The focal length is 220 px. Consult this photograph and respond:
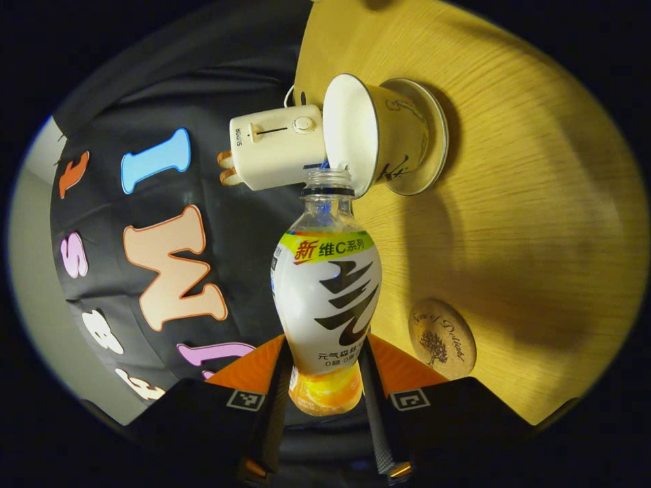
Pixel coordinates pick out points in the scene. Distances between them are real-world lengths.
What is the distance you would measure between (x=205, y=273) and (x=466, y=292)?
615 mm

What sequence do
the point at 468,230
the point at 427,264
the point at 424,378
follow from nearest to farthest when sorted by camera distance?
the point at 424,378 → the point at 468,230 → the point at 427,264

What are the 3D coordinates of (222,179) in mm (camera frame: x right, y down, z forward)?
(-192, -136, 355)

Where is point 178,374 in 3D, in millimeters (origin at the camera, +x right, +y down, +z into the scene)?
(-556, 552, 527)

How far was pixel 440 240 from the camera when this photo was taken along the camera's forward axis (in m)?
0.146

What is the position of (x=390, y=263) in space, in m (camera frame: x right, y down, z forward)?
(0.075, 0.025, 0.239)

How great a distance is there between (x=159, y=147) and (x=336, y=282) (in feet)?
2.419

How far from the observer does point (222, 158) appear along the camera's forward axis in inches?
13.50

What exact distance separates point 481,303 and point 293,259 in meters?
0.125

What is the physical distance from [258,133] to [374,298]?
0.980 feet

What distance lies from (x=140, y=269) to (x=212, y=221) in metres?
0.318

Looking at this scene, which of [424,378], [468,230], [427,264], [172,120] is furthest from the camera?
[172,120]

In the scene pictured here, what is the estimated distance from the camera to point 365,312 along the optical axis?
0.313 ft

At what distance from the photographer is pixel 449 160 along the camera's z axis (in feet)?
0.371

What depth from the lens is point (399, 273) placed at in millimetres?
223

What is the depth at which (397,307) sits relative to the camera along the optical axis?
246 mm

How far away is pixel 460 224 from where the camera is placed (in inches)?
4.79

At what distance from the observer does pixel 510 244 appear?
8.5 centimetres

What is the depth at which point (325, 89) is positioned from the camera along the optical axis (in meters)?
0.258

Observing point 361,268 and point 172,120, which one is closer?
point 361,268

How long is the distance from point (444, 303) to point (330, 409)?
0.418ft

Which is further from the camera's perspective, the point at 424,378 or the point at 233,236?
the point at 233,236

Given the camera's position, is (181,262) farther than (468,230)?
Yes
